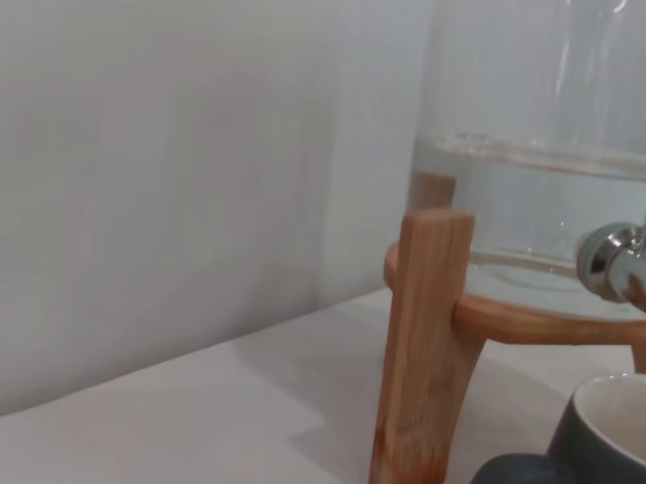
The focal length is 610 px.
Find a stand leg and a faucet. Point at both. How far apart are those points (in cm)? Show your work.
Stand leg: at (431, 358), depth ≈ 27.9 cm
Faucet: at (611, 254), depth ≈ 25.4 cm
Gap in the image plane ≈ 8.3 cm
Depth gap = 27.9 − 25.4 = 2.5 cm
Total distance = √(gap in the image plane² + depth gap²) = √(8.3² + 2.5²) = 8.7 cm
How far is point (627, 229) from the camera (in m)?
0.257
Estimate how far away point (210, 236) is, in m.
0.432
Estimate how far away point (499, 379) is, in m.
0.437
